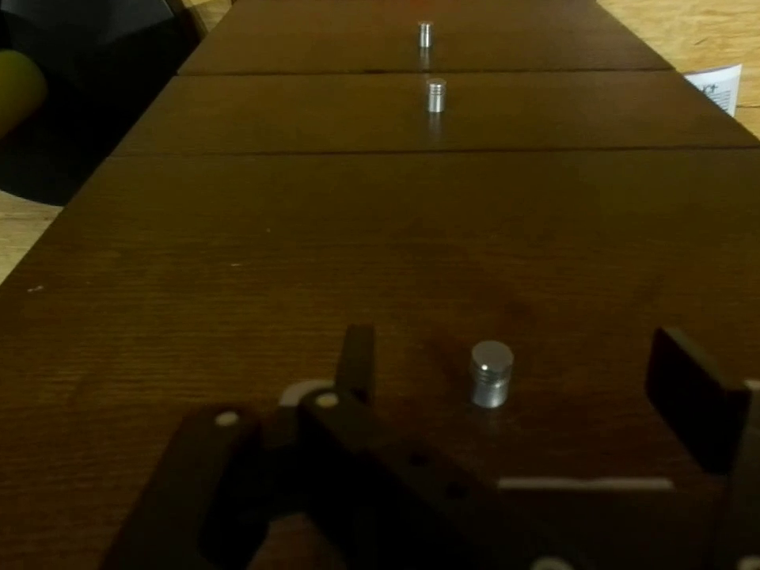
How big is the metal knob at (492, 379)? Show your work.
Real size: about 2.0 cm
Endpoints: (492, 340), (492, 408)
Size in the image = 408 - 340 = 68 px
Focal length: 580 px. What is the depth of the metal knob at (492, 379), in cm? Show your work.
Distance = focal length * real size / size in the image = 580 * 2.0 / 68 = 17.1 cm
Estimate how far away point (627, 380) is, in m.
0.18
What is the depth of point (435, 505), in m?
0.08
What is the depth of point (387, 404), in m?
0.17
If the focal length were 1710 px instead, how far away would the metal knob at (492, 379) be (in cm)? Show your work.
Distance = focal length * real size / size in the image = 1710 * 2.0 / 68 = 50.3 cm
